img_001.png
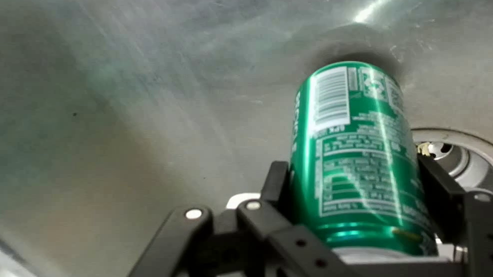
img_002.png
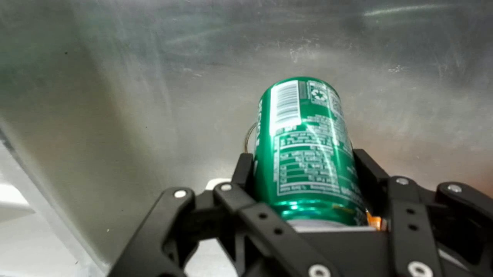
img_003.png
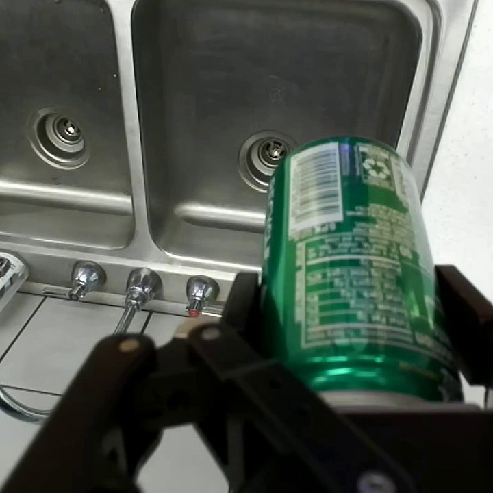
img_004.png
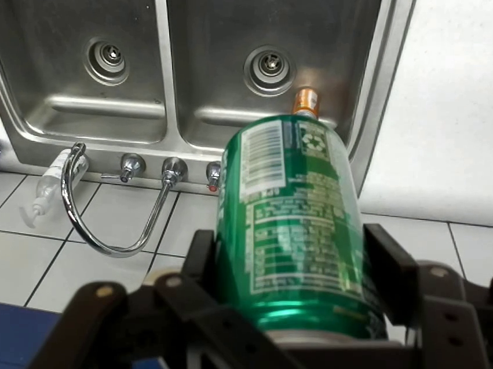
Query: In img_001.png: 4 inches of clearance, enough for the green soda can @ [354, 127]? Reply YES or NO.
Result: YES
